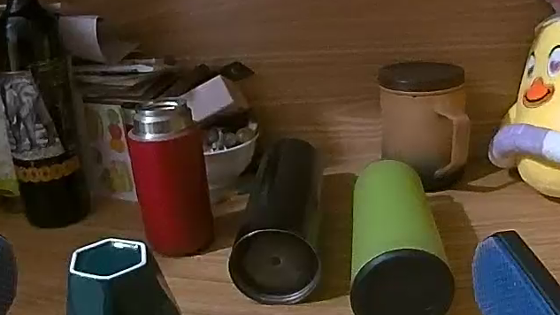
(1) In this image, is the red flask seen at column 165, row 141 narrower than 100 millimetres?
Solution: Yep.
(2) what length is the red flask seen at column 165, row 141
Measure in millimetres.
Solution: 132 millimetres.
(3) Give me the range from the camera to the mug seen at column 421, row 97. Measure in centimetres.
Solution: 49.3 centimetres.
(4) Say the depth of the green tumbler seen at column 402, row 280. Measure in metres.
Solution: 0.306 metres.
